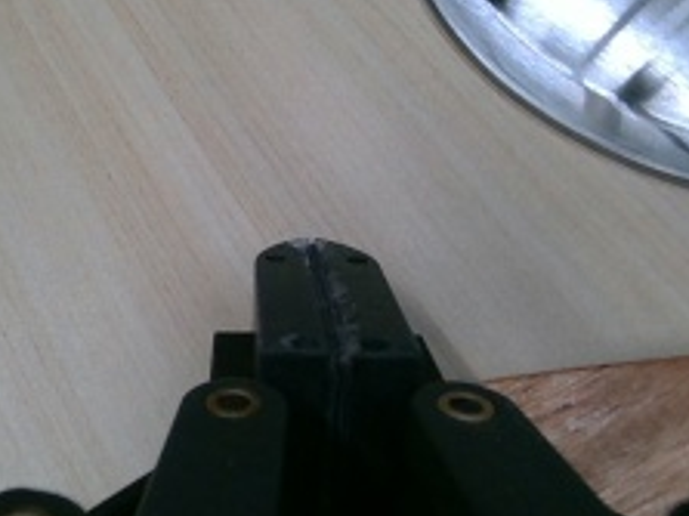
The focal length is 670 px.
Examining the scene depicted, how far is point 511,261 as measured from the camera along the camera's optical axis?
12.4 centimetres

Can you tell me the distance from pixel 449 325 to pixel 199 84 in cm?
6.7

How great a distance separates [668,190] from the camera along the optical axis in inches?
5.15

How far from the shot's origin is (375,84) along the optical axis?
134 mm

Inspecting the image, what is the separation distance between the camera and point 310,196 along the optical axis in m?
0.125

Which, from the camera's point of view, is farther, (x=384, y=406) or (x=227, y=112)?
(x=227, y=112)

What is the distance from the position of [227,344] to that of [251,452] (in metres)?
0.027

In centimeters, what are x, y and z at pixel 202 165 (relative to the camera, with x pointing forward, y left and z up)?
(12.6, 2.7, 1.8)

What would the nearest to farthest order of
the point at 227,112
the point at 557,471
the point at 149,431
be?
1. the point at 557,471
2. the point at 149,431
3. the point at 227,112

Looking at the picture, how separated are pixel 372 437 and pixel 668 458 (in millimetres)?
61

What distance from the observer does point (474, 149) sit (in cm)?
13.1

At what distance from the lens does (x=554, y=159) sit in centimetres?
13.1

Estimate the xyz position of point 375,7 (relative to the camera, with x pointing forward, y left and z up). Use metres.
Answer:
(0.140, -0.006, 0.052)

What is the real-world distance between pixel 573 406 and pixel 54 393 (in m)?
0.086

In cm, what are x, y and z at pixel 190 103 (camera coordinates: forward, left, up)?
(13.0, 3.1, 3.1)

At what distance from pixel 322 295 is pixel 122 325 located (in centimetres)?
4.6

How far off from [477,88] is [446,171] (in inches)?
0.78

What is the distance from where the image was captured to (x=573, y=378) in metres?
0.117

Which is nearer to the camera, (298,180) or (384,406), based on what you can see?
(384,406)

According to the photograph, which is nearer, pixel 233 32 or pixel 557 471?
pixel 557 471

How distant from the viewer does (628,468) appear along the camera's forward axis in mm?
112

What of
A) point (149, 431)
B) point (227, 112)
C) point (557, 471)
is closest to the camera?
point (557, 471)

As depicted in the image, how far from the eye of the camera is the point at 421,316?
0.119 m
